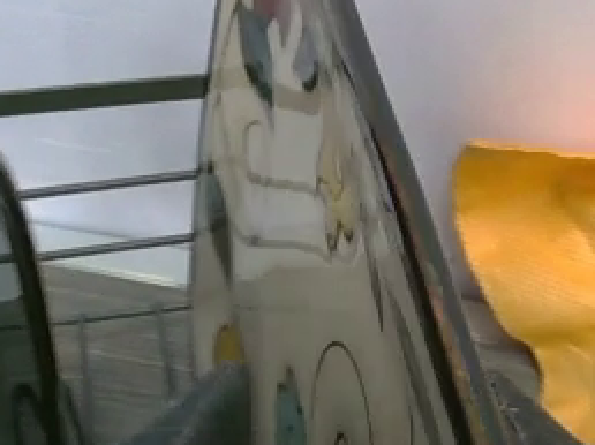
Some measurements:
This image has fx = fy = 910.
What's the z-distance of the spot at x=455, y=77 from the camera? About 34.4 cm.
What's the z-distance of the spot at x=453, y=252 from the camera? About 38.8 cm.
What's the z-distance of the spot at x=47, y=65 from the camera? About 38.7 cm.
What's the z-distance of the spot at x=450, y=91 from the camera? About 34.8 cm.
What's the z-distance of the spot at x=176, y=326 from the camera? About 38.8 cm.
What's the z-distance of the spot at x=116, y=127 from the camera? About 39.5 cm.
